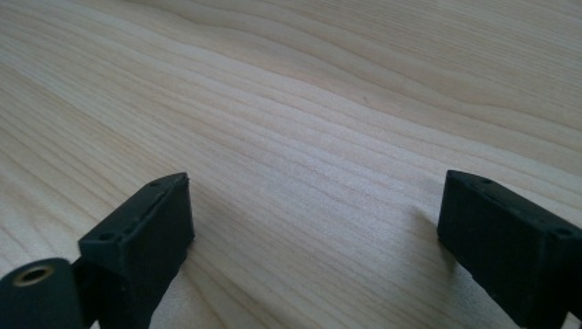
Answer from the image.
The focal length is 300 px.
| proximity winner pixel (415,80) vs pixel (496,188) | pixel (496,188) |
| proximity winner pixel (51,150) vs pixel (330,280) | pixel (330,280) |
| pixel (400,266) ↔ pixel (51,150) distance | 13 cm |
| pixel (364,255) distance from viewpoint | 10 cm |
| estimated depth of pixel (84,183) | 11 cm |
| real distance pixel (415,80) to pixel (330,280) | 9 cm |
| range to pixel (400,266) | 9 cm |
| est. distance pixel (364,255) to pixel (496,188) | 4 cm |
